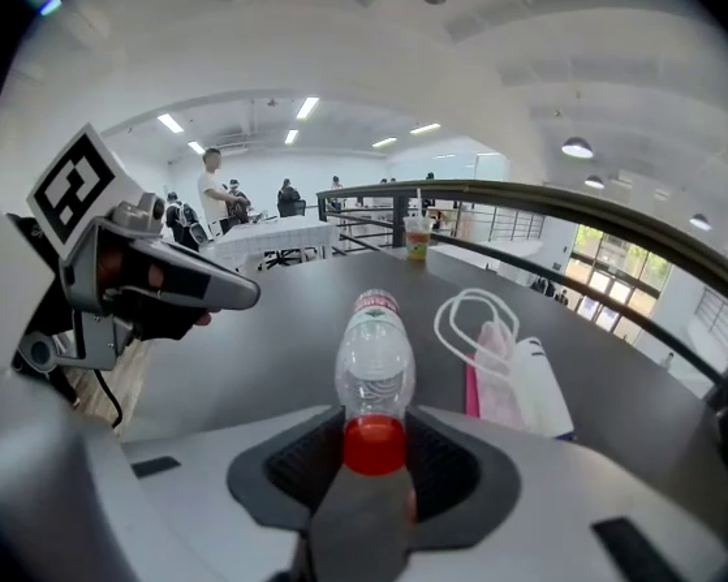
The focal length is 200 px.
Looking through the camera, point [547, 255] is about 5.13 m away.
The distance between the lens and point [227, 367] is 0.23 m.
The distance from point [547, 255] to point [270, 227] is 7.88 m.
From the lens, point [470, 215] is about 3.78 m away.
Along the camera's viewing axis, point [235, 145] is 4.62 m out.
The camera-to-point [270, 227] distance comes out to 1.52 m.
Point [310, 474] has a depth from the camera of 0.07 m.
